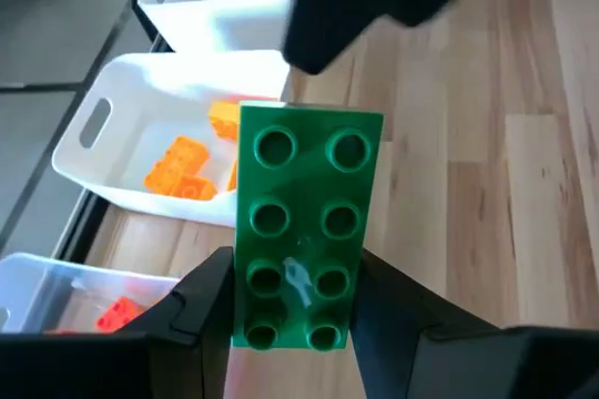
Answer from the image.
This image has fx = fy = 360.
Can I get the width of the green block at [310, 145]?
~0.030 m
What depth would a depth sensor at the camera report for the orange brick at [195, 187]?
~0.323 m
